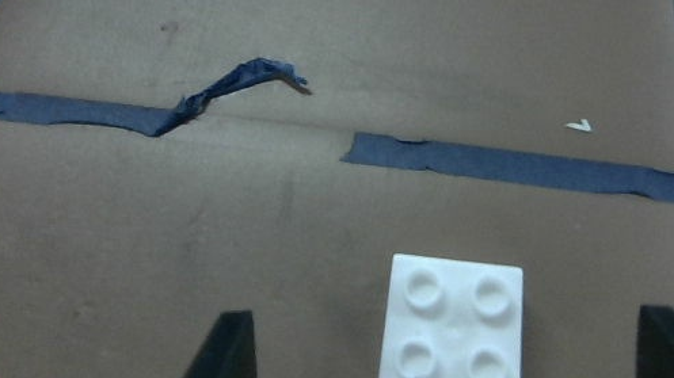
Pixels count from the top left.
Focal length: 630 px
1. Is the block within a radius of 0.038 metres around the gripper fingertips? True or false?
true
